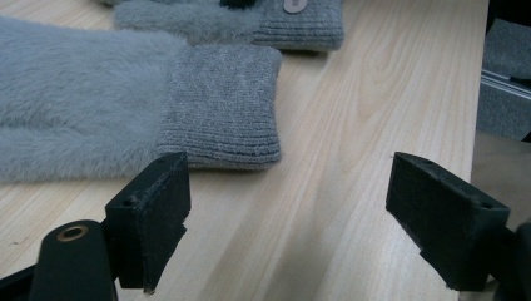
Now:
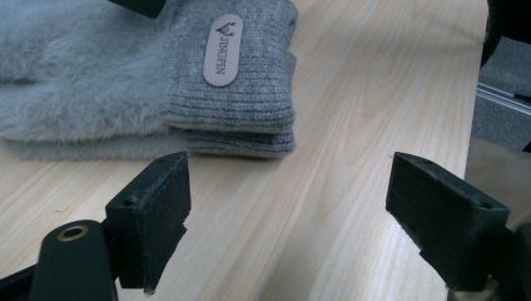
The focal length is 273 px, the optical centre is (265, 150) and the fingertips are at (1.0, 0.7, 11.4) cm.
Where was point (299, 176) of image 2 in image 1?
[290, 187]
